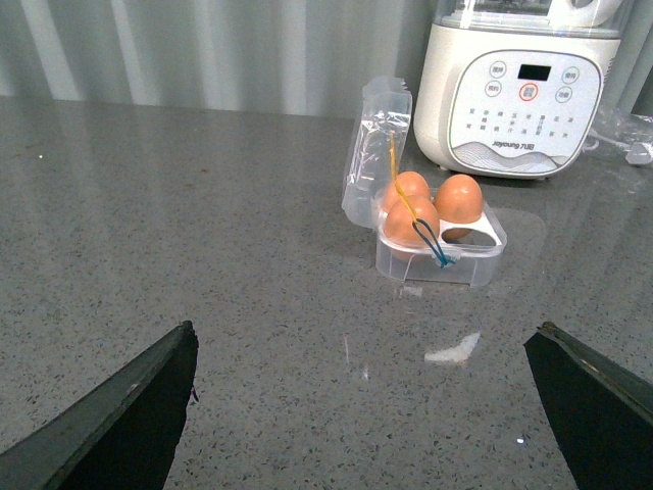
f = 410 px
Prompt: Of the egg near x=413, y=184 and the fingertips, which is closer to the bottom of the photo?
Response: the fingertips

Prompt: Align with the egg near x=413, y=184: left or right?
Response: right

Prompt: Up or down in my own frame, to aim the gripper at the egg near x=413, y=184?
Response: down

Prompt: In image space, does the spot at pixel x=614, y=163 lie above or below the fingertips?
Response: above

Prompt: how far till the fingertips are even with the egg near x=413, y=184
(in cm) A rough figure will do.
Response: 24 centimetres

